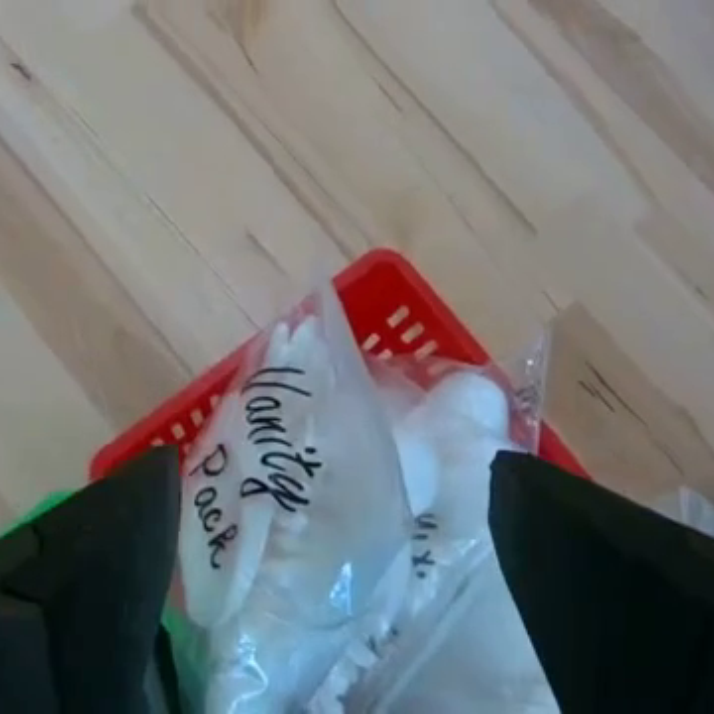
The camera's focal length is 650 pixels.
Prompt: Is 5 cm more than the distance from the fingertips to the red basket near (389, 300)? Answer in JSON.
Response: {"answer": false}

